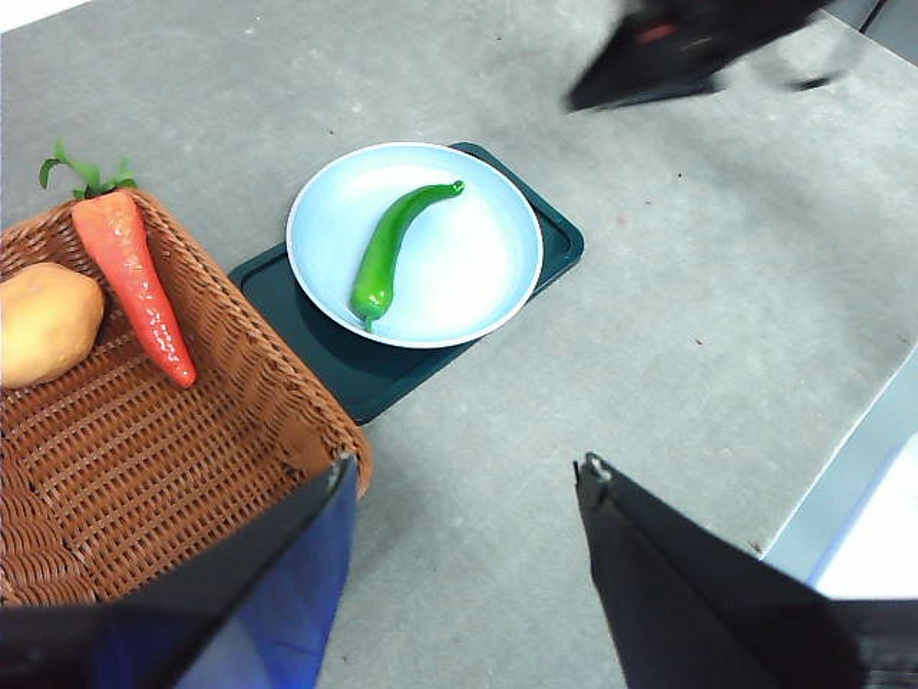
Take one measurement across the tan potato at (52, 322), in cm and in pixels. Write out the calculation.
True size ≈ 7.5 cm
Edges: (52, 263), (52, 379)
Size in pixels = 379 − 263 = 116 px
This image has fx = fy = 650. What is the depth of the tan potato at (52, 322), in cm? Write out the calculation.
Distance = focal length × true size / size in pixels = 650 × 7.5 / 116 = 42.0 cm
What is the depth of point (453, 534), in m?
0.43
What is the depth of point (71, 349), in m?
0.41
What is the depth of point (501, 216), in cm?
57.0
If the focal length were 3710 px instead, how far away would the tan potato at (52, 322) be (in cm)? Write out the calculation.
Distance = focal length × true size / size in pixels = 3710 × 7.5 / 116 = 239.9 cm
